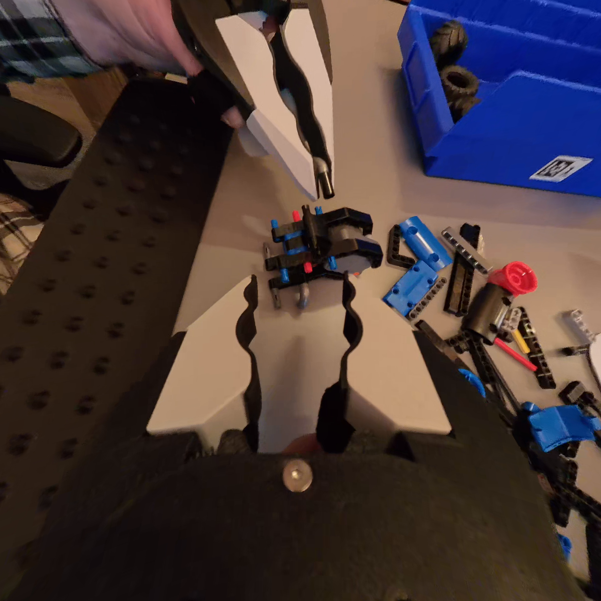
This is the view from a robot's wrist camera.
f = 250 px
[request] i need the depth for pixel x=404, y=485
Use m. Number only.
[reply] 0.048
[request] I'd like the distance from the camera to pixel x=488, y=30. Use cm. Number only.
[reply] 30.2
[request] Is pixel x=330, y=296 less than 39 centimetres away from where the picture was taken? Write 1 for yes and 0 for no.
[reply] 1
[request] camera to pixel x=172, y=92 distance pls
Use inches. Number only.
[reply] 9.1
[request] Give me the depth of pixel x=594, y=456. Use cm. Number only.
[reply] 19.9
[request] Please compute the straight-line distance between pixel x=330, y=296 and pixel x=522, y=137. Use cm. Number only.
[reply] 22.4
